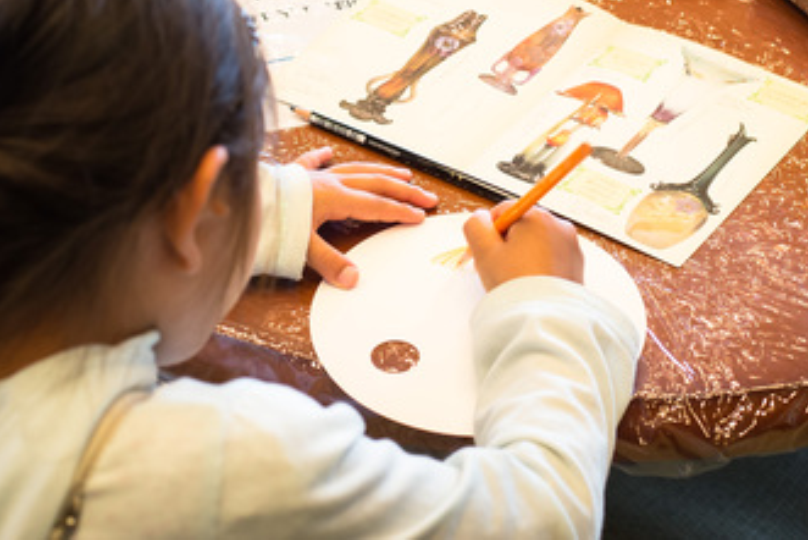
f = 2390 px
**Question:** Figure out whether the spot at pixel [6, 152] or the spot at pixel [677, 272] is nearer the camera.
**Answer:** the spot at pixel [6, 152]

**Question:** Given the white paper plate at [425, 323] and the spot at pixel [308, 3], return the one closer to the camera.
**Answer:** the white paper plate at [425, 323]

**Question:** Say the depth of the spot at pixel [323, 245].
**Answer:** 1.198 m

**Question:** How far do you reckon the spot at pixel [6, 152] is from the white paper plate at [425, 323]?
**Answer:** 0.267 m

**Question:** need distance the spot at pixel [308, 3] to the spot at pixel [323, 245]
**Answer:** 0.201 m

